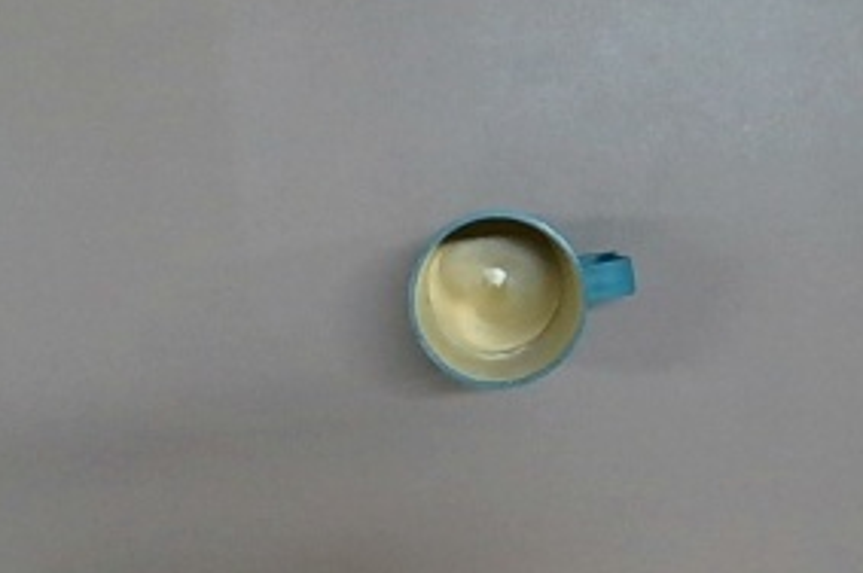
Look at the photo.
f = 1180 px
<question>Measure the width of the cup from the image.</question>
<answer>91 millimetres</answer>
<question>Give me the range from the camera to the handle.</question>
<answer>613 millimetres</answer>
<question>How far does the cup lie from the point of view of this shot?</question>
<answer>637 millimetres</answer>
